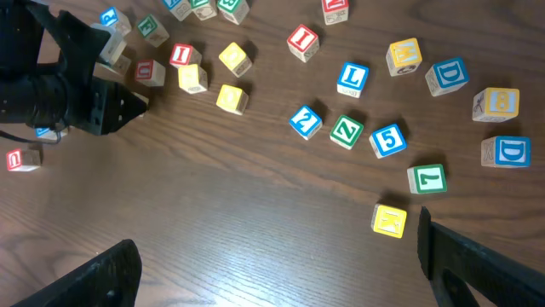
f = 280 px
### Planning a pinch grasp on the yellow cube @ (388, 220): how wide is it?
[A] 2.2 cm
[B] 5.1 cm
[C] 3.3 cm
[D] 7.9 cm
C

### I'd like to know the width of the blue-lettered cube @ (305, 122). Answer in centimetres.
3.3 cm

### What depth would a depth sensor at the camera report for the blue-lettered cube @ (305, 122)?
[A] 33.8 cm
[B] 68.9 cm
A

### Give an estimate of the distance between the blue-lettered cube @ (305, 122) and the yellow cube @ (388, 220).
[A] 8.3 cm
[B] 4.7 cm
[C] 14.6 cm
C

